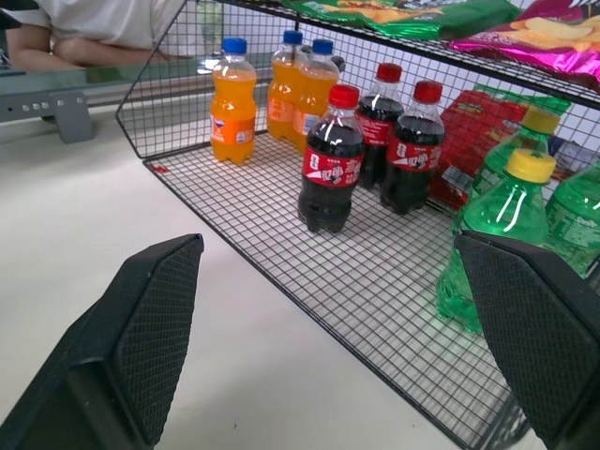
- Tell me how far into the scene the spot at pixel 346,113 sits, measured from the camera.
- Roughly 37.1 cm
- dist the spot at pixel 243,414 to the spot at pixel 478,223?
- Roughly 23.0 cm
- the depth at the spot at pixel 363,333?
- Roughly 30.3 cm
